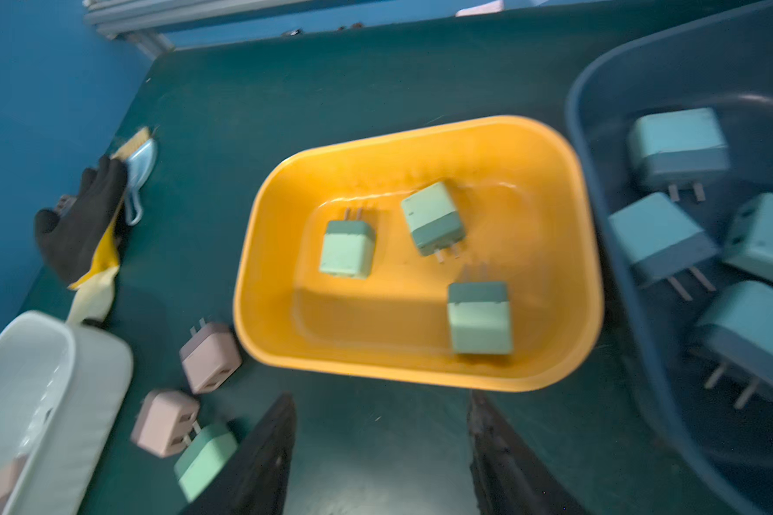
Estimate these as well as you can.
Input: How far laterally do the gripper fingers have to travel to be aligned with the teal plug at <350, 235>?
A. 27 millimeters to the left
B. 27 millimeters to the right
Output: A
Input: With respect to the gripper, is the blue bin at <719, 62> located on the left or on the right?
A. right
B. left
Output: A
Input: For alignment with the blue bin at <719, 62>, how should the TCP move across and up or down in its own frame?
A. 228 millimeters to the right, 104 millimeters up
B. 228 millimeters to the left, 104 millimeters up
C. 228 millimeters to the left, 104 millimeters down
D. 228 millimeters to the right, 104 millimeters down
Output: A
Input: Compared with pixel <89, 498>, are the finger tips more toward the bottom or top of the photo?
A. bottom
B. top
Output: B
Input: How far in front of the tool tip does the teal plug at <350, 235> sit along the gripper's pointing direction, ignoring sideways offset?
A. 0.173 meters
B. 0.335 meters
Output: A
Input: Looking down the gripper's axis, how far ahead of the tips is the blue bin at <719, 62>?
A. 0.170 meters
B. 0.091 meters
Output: A
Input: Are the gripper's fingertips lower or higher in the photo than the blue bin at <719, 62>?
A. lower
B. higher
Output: A
